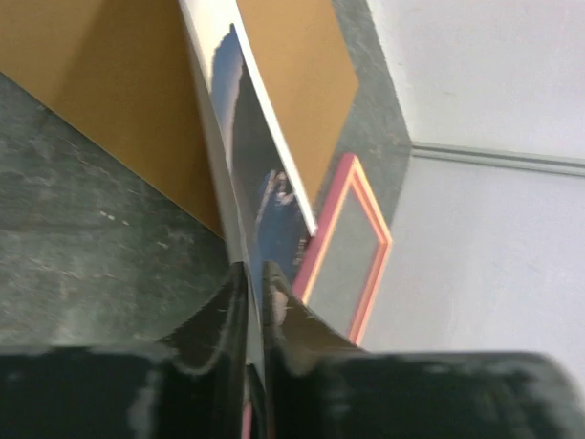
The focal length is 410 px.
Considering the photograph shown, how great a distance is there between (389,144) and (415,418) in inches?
31.79

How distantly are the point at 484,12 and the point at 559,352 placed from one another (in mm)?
599

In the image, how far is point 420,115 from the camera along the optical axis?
2.837 feet

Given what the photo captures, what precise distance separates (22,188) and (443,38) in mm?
627

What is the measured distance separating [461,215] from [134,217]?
2.580ft

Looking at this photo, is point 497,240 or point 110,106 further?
point 497,240

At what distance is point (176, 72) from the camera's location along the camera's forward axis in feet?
0.98

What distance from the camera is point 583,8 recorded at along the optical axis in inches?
21.04

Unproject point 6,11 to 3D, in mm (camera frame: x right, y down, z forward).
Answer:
(-144, -104, 194)

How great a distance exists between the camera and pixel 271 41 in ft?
1.29

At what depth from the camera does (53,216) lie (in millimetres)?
239

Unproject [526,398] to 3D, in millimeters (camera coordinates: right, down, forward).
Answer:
(18, 14, 33)

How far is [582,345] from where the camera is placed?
2.530 ft

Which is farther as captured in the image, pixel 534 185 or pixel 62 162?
pixel 534 185

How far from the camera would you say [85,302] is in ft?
0.89

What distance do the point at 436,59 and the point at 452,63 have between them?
0.088 feet

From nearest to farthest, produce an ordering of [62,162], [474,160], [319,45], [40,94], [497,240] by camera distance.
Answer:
[40,94], [62,162], [319,45], [497,240], [474,160]

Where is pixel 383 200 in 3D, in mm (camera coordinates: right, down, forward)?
(181, -39, 850)

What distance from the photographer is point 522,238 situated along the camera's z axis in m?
0.86

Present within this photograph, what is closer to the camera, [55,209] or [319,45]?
[55,209]

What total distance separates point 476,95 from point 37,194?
0.73 metres

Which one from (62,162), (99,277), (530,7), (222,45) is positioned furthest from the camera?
(530,7)

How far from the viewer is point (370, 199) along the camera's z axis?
709 mm
